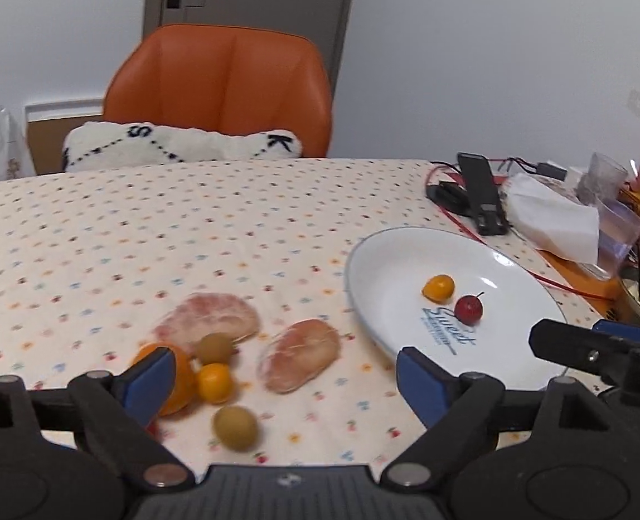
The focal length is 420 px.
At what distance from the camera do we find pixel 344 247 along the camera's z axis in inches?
16.47

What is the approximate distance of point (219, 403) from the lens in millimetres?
245

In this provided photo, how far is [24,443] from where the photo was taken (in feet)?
0.181

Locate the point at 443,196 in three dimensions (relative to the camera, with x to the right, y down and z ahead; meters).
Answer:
(0.177, -0.090, 0.571)

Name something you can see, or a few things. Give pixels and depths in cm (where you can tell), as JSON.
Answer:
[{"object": "counter", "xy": [80, 273], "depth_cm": 31.2}, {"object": "larger orange", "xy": [182, 381]}, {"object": "small orange kumquat-like fruit", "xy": [214, 383], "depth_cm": 23.6}]

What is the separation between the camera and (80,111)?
1350 mm

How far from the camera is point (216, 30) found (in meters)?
0.785

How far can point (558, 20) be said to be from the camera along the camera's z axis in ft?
2.656

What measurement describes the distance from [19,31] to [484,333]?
173.2 cm

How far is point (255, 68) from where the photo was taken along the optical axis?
2.578ft

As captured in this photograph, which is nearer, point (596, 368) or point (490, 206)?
point (596, 368)

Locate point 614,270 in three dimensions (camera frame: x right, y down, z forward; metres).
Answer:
(0.419, 0.016, 0.482)

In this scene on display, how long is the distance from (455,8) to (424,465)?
4.605 feet

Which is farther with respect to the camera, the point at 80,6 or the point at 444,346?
the point at 80,6

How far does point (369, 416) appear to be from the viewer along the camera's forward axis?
0.853 feet

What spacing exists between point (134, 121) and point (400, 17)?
1104 millimetres

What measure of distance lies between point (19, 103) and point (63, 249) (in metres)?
1.446

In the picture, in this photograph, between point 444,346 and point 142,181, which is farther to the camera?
point 142,181
